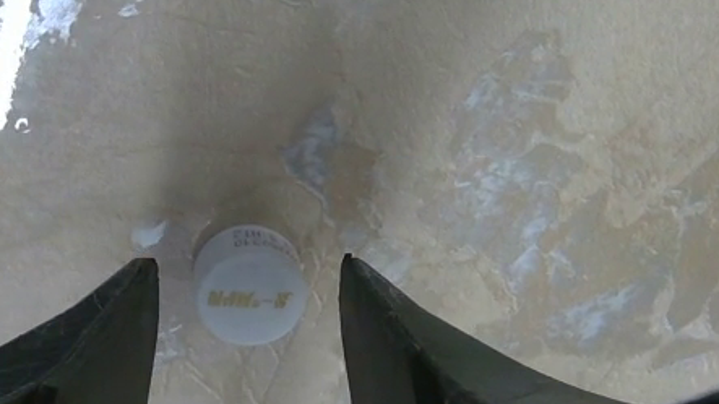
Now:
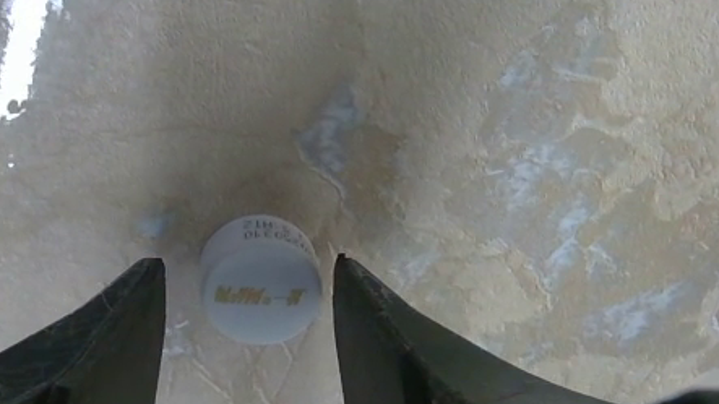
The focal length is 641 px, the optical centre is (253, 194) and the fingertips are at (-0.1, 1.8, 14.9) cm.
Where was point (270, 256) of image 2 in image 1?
[258, 262]
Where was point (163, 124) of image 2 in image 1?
[160, 141]
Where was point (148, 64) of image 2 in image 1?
[147, 86]
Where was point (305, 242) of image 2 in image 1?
[291, 249]
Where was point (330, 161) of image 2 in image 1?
[313, 175]
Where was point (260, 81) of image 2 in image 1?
[249, 102]
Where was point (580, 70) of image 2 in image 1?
[536, 92]
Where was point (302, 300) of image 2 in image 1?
[288, 303]
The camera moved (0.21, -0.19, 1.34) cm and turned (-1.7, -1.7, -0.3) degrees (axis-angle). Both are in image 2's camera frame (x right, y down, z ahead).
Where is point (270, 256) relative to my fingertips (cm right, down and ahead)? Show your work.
Match in image 1: (258, 262)
Lens distortion: small
With the camera's turn undone = (258, 262) rotated by (1.7, 1.7, 0.3) degrees = (277, 243)
Shift in y = 243 - 256 = -13 px
Pixels from centre = 243 - 194 = 49 px
Depth = (focal length · move down - pixels from centre · move ahead) / shift = (641 · (-0.19) - 49 · 1.34) / (-13) = (-121.79 - 65.66) / (-13) = -187.45 / (-13) = 14.4 cm
Right of the camera = (x - centre x) · depth / focal length = (270 - 253) · 14.4 / 641 = 0.4 cm
Down from the camera = (y - centre y) · depth / focal length = (256 - 194) · 14.4 / 641 = 1.4 cm
From the fingertips = (right, down, depth) - fingertips = (0.4, 1.4, 14.4) - (-0.1, 1.8, 14.9) = (0.5, -0.4, -0.5) cm
Is that point where the fingertips would close? yes
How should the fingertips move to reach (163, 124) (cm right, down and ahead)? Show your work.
Match in image 1: (160, 141)
Lens distortion: small
With the camera's turn undone = (160, 141) rotated by (1.7, 1.7, 0.3) degrees = (179, 122)
Shift in x = 179 - 163 = 16 px
Pixels from centre = 179 - 253 = -74 px
Depth = (focal length · move right - pixels from centre · move ahead) / shift = (641 · 0.21 - (-74) · 1.34) / 16 = (134.61 - (-99.16)) / 16 = 233.77 / 16 = 14.6 cm
Right of the camera = (x - centre x) · depth / focal length = (163 - 253) · 14.6 / 641 = -2.0 cm
Down from the camera = (y - centre y) · depth / focal length = (124 - 194) · 14.6 / 641 = -1.6 cm
From the fingertips = (right, down, depth) - fingertips = (-2.0, -1.6, 14.6) - (-0.1, 1.8, 14.9) = (-1.9, -3.4, -0.3) cm
Is that point where the fingertips would close? no
